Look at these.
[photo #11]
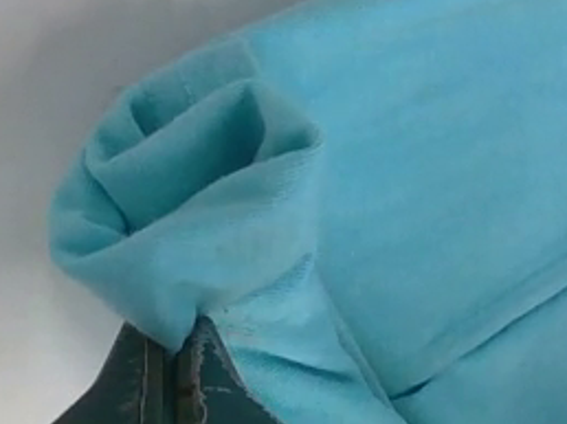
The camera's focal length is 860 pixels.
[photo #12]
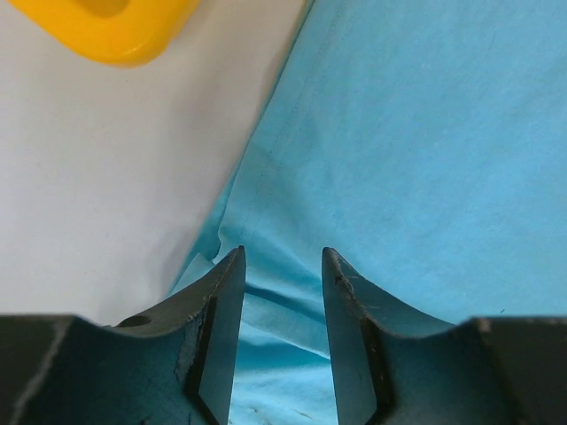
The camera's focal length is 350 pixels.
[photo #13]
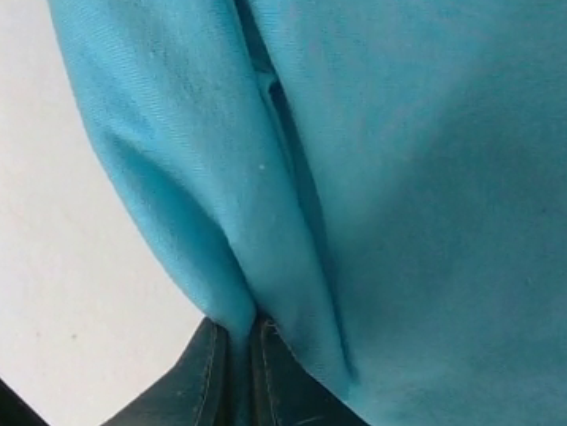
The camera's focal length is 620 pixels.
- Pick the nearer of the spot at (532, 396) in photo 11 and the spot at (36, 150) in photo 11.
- The spot at (36, 150) in photo 11.
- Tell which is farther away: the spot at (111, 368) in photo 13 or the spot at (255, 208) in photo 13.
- The spot at (111, 368) in photo 13.
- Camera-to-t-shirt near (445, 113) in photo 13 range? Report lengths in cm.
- 12.6 centimeters.
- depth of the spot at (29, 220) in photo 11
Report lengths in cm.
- 15.8 centimeters.
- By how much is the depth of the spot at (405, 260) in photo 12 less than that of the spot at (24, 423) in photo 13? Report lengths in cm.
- 8.8 centimeters.
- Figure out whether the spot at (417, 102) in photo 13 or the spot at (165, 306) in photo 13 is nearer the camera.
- The spot at (417, 102) in photo 13.
